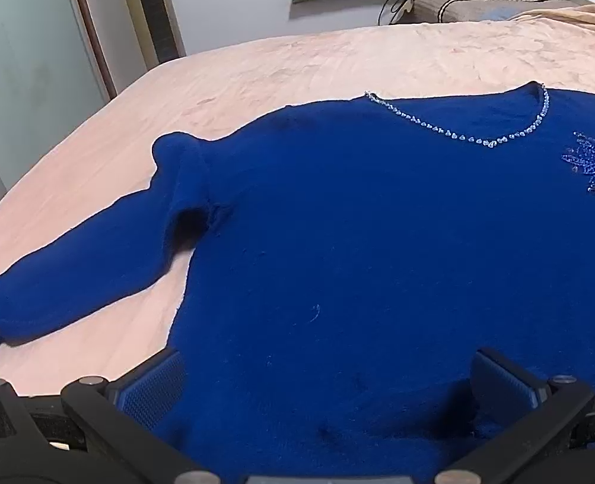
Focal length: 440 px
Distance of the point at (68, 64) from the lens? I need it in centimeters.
125.3cm
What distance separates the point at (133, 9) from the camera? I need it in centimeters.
114.7cm
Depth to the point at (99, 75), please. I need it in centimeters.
146.3cm
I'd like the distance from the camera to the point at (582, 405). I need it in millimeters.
77mm
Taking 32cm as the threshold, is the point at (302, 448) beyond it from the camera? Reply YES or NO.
NO
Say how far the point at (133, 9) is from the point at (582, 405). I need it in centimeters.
141.7cm
